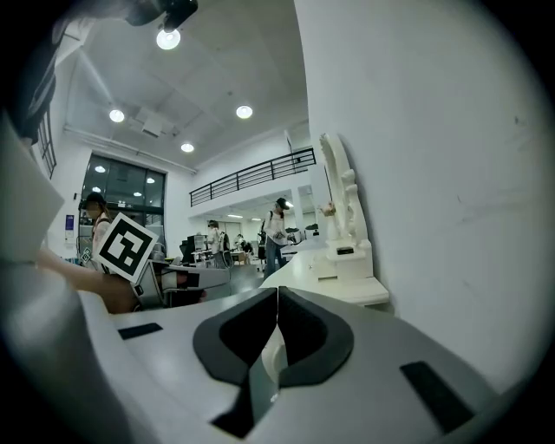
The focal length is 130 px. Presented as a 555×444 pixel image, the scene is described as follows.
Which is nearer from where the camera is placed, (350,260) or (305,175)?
(350,260)

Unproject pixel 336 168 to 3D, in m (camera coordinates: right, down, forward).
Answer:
(0.462, -0.429, 0.951)

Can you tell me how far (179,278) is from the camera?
0.500ft

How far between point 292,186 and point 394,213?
4086 millimetres

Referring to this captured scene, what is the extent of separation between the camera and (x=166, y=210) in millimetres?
4741

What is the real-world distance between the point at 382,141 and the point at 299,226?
3748 millimetres

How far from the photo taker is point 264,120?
406.2 cm

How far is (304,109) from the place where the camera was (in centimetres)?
371.8

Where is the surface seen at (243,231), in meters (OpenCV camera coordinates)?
(-1.600, 0.436, 5.913)

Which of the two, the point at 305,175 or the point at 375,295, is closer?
the point at 375,295

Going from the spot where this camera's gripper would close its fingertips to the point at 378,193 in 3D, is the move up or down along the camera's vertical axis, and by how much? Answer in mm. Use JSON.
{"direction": "up", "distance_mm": 146}

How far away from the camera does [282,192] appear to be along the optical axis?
4.418 m

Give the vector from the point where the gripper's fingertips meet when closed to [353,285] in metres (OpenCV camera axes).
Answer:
(0.261, 0.160, 0.274)

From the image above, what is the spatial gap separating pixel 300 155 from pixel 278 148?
870 mm

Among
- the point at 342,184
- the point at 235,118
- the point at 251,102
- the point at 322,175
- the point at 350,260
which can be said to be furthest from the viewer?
the point at 235,118

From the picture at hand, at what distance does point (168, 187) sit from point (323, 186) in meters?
6.552

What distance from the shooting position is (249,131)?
4.401 m

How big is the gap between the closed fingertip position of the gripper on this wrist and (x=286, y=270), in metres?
0.630

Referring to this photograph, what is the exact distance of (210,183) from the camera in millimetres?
5431

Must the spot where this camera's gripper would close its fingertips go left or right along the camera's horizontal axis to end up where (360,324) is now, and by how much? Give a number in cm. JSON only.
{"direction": "right", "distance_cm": 4.8}

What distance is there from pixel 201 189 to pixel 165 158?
2.343m

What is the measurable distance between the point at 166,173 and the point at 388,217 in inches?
295.22

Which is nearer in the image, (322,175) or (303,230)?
(322,175)

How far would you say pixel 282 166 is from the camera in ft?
14.369

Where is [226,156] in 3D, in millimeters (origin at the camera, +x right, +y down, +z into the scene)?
(-2286, -2954, 5280)

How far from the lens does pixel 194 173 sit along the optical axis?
601.5 cm

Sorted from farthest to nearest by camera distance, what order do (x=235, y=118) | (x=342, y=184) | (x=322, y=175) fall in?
(x=235, y=118)
(x=322, y=175)
(x=342, y=184)
